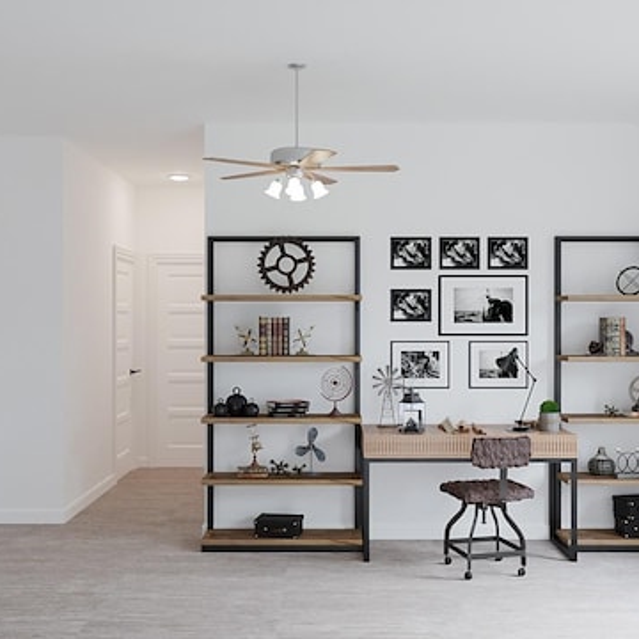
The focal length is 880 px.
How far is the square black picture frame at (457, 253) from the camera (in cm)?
586.7
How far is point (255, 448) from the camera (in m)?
5.734
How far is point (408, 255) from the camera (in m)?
5.871
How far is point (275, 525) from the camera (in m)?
5.551
